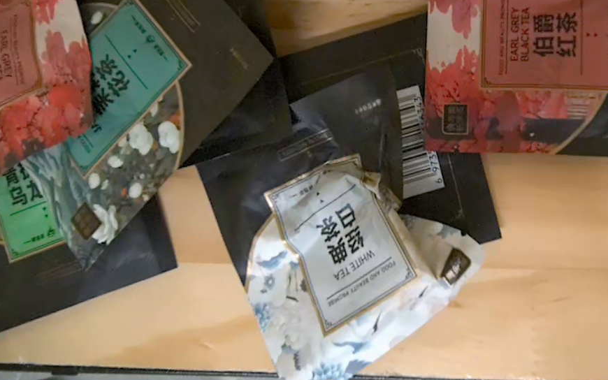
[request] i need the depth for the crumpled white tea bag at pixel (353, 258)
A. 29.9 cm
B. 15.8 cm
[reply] B.
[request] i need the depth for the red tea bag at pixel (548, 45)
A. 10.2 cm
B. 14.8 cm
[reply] B.
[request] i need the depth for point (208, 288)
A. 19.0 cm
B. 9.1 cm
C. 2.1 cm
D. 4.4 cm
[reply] A.
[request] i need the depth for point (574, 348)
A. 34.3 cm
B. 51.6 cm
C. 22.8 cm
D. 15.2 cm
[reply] D.
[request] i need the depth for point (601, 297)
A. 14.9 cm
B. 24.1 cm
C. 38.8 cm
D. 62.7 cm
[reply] A.
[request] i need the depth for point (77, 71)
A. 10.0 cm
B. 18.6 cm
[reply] B.
